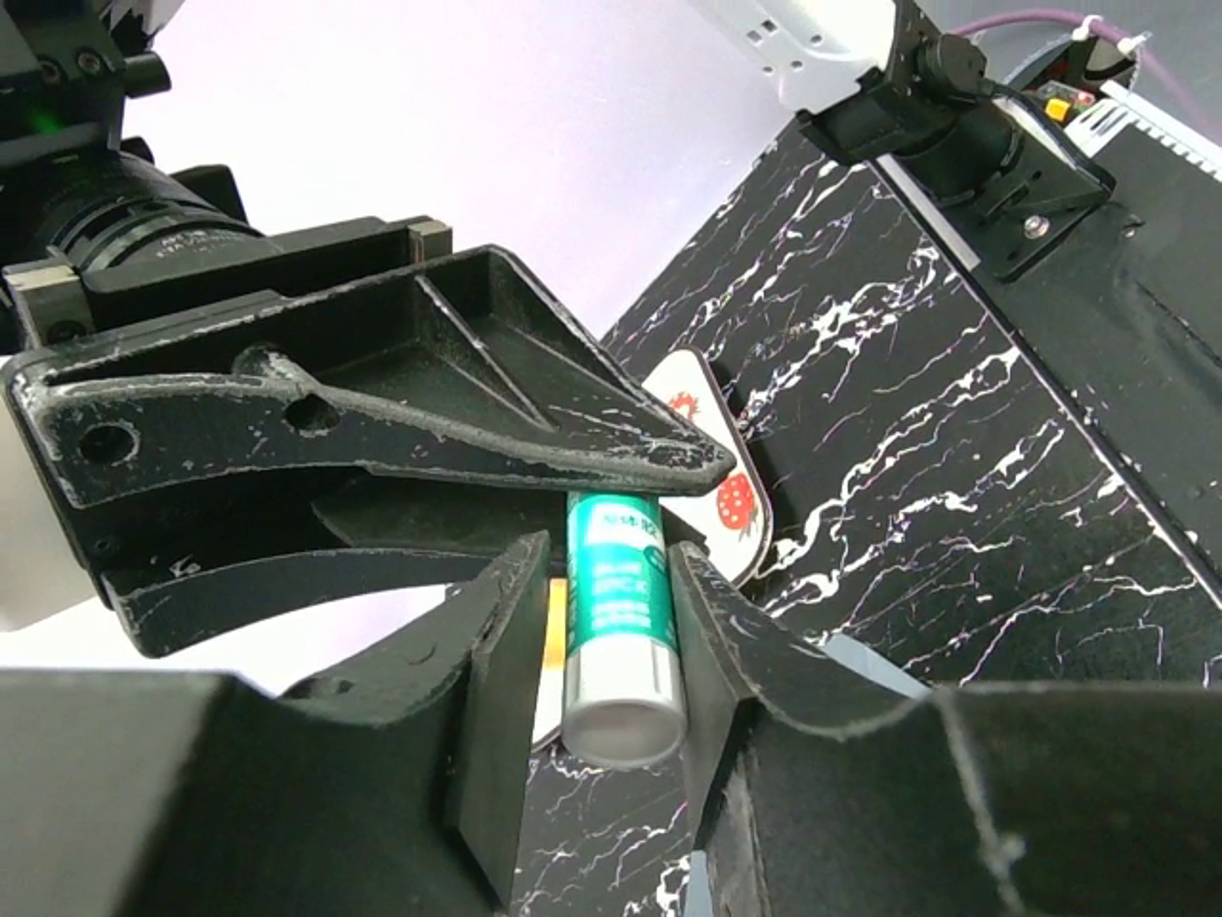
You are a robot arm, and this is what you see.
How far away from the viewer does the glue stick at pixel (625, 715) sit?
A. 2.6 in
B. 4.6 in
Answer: B
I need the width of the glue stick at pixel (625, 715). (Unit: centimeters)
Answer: 1.8 cm
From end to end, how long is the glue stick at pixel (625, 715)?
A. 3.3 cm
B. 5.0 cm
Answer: B
